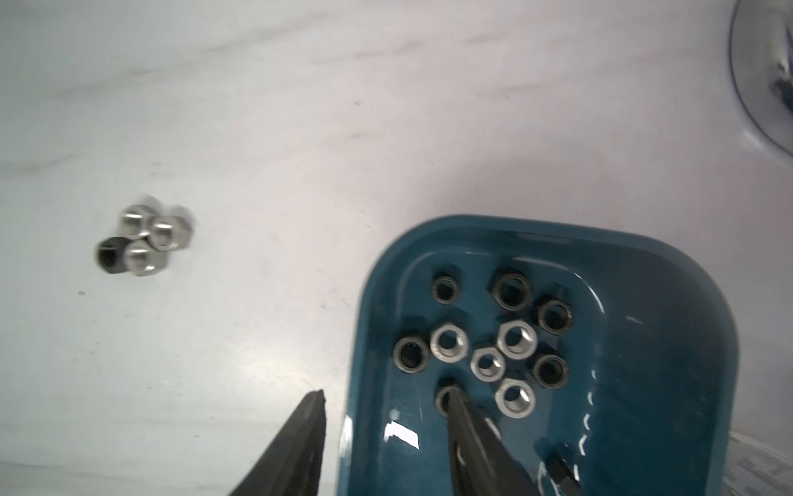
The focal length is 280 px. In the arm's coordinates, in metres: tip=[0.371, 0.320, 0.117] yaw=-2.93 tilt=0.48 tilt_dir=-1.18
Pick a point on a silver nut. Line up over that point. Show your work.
Silver nut: pixel (518, 348)
Where the gripper would land: (404, 333)
Gap right in the image ≈ 0.072 m
Gap up in the image ≈ -0.007 m
Image right, in the arm's axes = (cos(yaw), sin(yaw)) = (cos(-2.93), sin(-2.93)) = (-0.978, -0.210)
Image up, in the arm's axes = (-sin(yaw), cos(yaw)) = (0.210, -0.978)
Move = gap right × image right + gap up × image up = 0.072 × (-0.978, -0.210) + (-0.007) × (0.210, -0.978) = (-0.072, -0.008) m
Goal = tip + move = (0.371, 0.320) + (-0.072, -0.008) = (0.299, 0.312) m
Length of the move = √((-0.072)² + (-0.008)²) = 0.072 m
Lined up to begin with (within 0.02 m)? 0.072 ≥ 0.02, so no
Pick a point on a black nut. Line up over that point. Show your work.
Black nut: pixel (111, 246)
Where the gripper would land: (404, 333)
Gap right in the image ≈ -0.212 m
Gap up in the image ≈ 0.051 m
Image right, in the arm's axes = (cos(yaw), sin(yaw)) = (cos(-2.93), sin(-2.93)) = (-0.978, -0.210)
Image up, in the arm's axes = (-sin(yaw), cos(yaw)) = (0.210, -0.978)
Move = gap right × image right + gap up × image up = -0.212 × (-0.978, -0.210) + 0.051 × (0.210, -0.978) = (0.218, -0.005) m
Goal = tip + move = (0.371, 0.320) + (0.218, -0.005) = (0.589, 0.315) m
Length of the move = √(0.218² + (-0.005)²) = 0.218 m
Lined up to begin with (within 0.02 m)? 0.218 ≥ 0.02, so no
